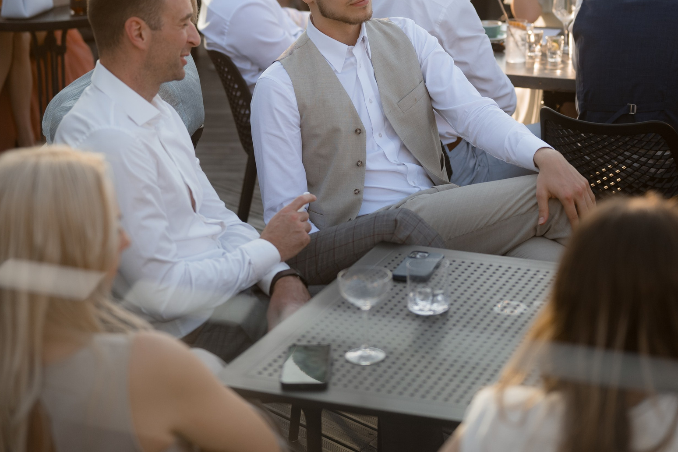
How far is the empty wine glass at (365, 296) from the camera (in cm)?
252.0
